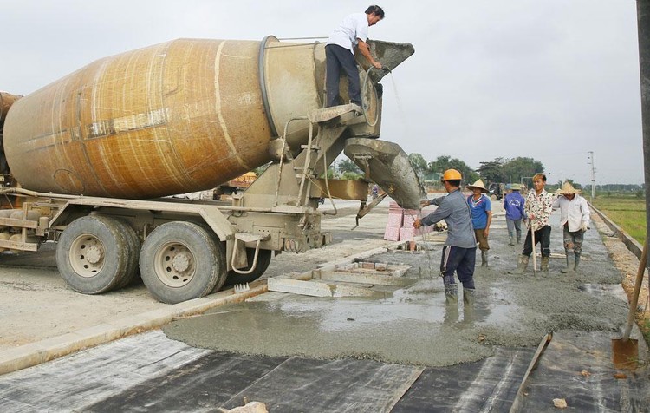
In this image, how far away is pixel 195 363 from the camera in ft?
15.4

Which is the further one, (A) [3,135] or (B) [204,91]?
(A) [3,135]

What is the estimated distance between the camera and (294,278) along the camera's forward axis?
845 cm

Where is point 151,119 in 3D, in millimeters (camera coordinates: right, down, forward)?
(-2320, -1163, 7465)

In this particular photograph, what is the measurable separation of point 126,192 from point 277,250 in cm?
255

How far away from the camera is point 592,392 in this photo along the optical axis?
156 inches

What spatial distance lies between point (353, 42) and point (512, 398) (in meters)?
4.70

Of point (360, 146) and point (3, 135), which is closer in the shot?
point (360, 146)

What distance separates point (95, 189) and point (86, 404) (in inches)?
202

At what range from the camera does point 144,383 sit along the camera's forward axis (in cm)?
418

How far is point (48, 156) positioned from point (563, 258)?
9910mm

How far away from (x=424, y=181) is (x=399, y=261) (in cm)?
291

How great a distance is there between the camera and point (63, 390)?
13.2 feet

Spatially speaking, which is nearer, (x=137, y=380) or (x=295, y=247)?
(x=137, y=380)

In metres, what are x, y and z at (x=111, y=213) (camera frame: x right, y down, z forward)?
(-3.15, 0.10, 8.24)

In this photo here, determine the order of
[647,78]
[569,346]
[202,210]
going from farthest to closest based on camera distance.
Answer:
[202,210] → [569,346] → [647,78]

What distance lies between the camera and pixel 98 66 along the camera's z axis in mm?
8102

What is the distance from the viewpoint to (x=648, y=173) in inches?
140

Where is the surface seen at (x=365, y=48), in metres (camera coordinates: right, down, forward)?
(0.50, -1.96, 6.94)

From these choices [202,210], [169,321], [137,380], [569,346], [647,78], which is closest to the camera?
[647,78]

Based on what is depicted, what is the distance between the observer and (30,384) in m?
4.14

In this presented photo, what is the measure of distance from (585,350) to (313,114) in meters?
4.01

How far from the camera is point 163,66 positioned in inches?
297
